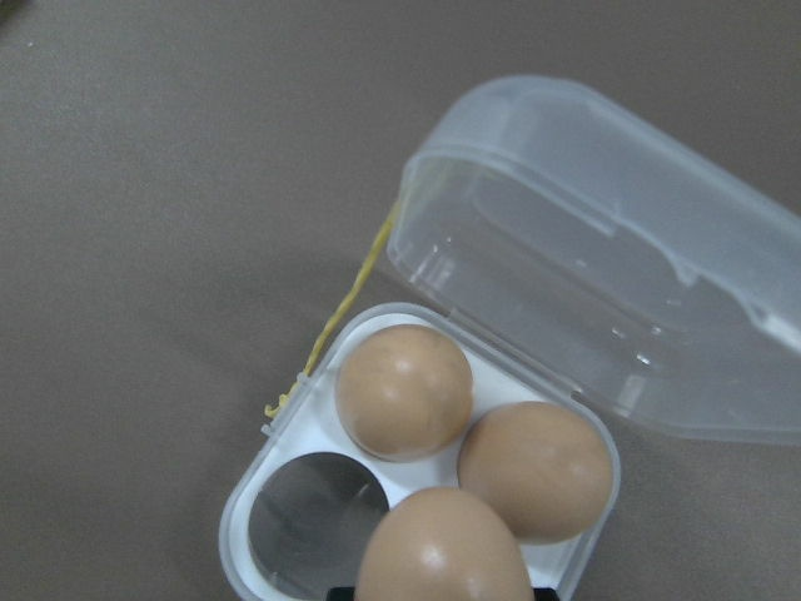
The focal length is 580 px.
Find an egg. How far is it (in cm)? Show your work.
Location: (535, 460)
Opposite edges: (483, 417), (597, 518)
Size in pixels = sqrt((597 - 483)**2 + (518 - 417)**2) = 152 px
Real size ~ 4.2 cm
Distance = focal length * real size / size in pixels = 580 * 4.2 / 152 = 16.0 cm
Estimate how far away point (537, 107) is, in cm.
11.4
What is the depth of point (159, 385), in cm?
20.7
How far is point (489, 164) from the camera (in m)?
0.100
